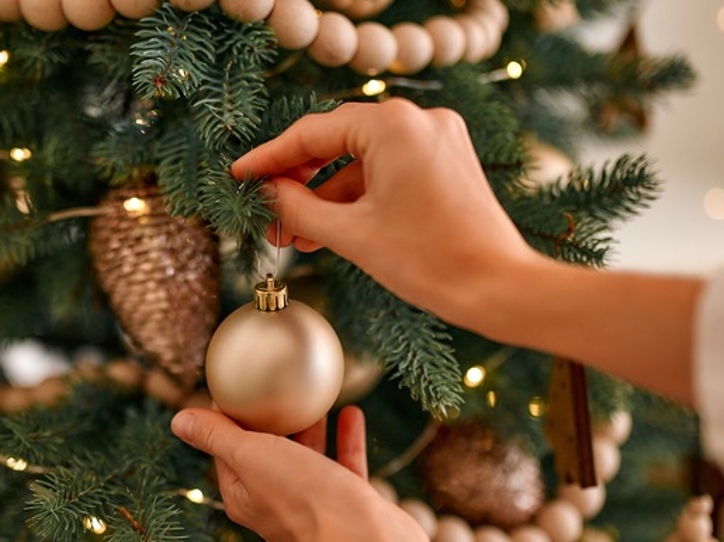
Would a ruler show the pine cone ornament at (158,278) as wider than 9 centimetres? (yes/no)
no
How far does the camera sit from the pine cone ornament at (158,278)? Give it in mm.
484 millimetres
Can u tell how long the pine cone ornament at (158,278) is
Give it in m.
0.108 metres
